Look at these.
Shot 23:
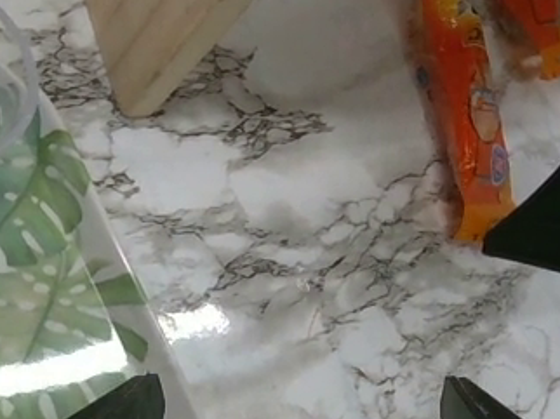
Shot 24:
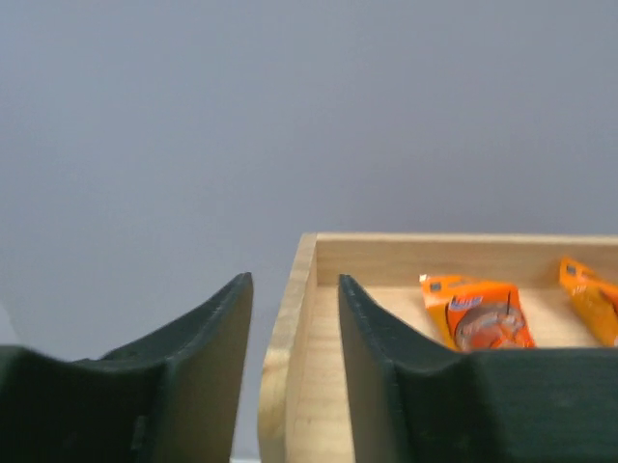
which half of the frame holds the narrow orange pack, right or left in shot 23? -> right
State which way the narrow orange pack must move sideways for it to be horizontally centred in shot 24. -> left
